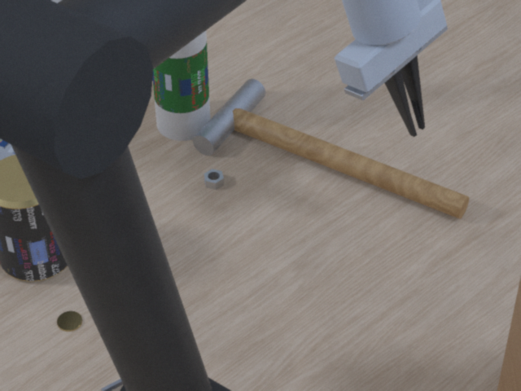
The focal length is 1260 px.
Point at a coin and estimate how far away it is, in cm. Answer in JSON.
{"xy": [69, 321], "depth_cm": 120.2}
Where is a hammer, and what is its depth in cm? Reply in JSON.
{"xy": [320, 151], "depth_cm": 133.8}
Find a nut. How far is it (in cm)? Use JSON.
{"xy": [213, 182], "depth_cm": 132.3}
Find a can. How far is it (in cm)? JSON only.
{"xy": [24, 229], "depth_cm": 118.3}
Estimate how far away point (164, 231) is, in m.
1.287
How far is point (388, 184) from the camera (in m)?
1.309
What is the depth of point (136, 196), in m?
0.722
